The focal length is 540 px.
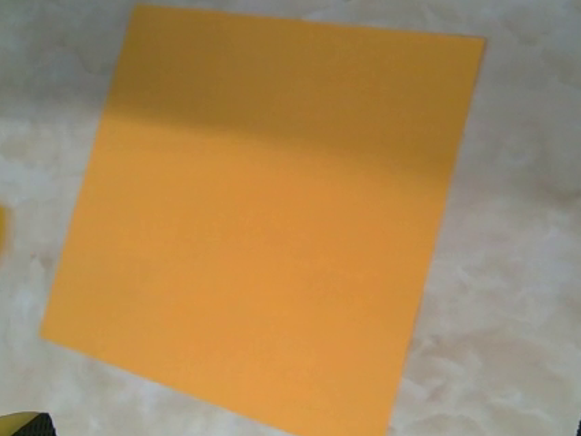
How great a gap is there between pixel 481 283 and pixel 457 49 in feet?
0.354

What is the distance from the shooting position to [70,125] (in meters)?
0.319

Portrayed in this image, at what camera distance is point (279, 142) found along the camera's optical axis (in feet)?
0.888

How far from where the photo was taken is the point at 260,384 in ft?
0.833

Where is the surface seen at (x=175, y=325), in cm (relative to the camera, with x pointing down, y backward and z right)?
(5.5, -27.4, -5.8)

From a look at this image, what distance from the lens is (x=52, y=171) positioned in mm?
317

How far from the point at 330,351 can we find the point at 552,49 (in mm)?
167

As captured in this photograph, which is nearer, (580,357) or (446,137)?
(580,357)

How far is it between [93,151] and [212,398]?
0.153m

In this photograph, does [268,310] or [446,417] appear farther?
[268,310]

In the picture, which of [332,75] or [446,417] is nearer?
[446,417]

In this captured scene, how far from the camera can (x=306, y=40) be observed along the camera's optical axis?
0.274 metres

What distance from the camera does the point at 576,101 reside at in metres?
0.226

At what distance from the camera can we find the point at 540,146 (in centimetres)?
22.8

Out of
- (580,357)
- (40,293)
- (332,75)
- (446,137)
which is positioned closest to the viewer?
(580,357)

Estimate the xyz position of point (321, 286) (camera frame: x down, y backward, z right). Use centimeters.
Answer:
(3.2, -25.1, 1.5)

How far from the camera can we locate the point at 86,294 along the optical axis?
29.6cm

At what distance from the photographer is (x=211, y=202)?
0.914 ft

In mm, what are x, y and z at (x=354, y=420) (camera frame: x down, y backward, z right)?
(90, -236, 29)

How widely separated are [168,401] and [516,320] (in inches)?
6.70

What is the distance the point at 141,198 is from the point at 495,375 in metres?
0.197

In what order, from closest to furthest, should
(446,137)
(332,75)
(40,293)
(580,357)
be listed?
(580,357), (446,137), (332,75), (40,293)

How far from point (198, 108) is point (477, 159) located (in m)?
0.146
